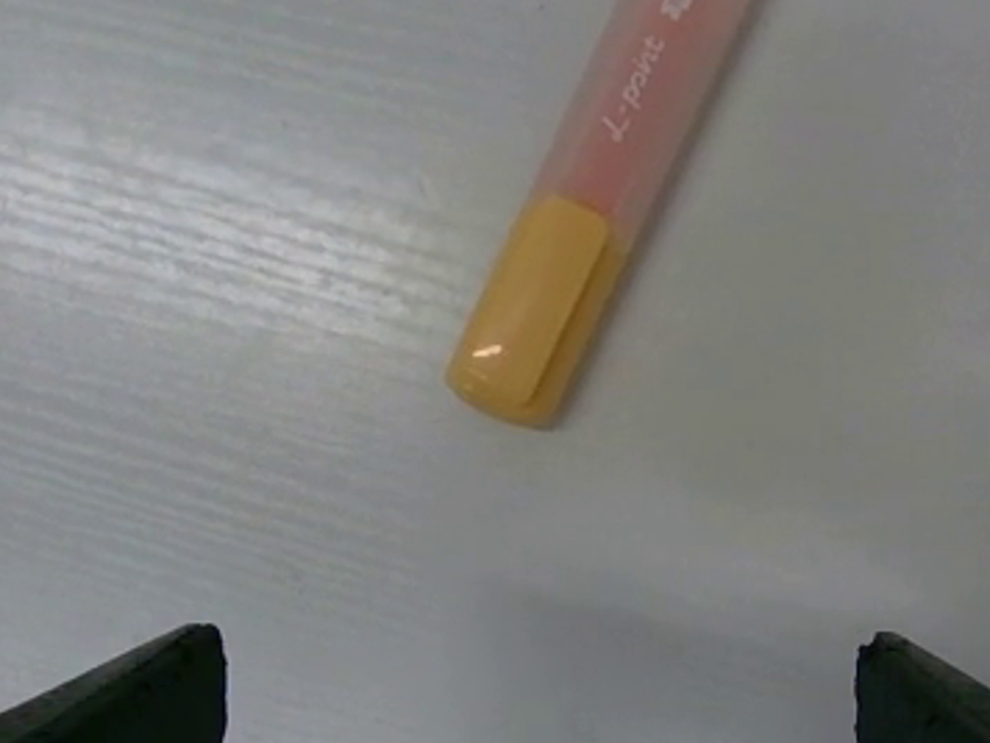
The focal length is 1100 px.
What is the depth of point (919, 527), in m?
0.232
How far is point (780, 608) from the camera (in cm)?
23.6
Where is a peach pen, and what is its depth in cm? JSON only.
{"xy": [674, 29], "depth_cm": 21.2}
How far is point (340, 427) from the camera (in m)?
0.237
